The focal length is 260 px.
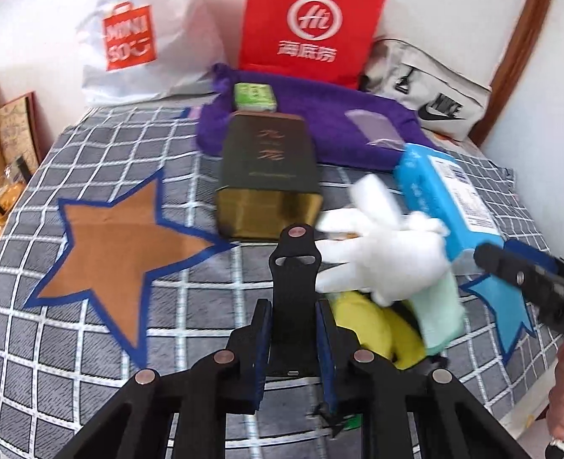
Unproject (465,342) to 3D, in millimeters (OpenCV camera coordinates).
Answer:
(178, 108, 188)

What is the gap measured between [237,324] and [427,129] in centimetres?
55.5

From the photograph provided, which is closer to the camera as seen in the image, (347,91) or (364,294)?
(364,294)

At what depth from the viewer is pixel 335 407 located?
0.198ft

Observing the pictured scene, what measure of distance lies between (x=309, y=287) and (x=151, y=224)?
0.165 meters

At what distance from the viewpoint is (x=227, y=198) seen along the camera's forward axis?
0.181m

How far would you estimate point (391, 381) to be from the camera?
0.060 metres

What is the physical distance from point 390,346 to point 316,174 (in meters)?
0.137

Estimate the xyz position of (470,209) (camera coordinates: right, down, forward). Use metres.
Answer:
(0.203, -0.024, 0.226)

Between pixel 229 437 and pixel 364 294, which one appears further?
pixel 364 294

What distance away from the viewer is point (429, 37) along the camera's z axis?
42.6cm

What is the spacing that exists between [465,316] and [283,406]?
0.647 feet

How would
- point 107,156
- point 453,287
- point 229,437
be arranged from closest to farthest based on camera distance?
point 229,437 < point 453,287 < point 107,156

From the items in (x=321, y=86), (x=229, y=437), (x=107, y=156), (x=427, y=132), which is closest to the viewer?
(x=229, y=437)

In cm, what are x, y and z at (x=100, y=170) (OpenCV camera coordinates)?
(-21.1, -7.1, 24.2)

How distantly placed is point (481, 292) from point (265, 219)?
0.834ft

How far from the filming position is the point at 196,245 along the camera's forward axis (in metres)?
0.208

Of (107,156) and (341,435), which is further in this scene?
(107,156)

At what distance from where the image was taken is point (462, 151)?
472 millimetres

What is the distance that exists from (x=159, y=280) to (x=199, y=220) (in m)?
0.066

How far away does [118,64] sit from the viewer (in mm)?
263

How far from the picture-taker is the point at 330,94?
1.378 ft

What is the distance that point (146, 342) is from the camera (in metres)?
0.151
